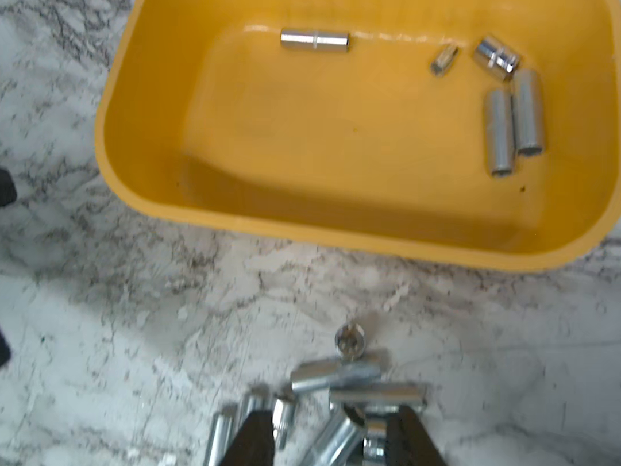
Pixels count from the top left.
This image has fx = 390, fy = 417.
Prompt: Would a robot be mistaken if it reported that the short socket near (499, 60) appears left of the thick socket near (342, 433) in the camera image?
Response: yes

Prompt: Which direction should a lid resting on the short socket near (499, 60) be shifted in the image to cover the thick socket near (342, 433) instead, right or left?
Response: left

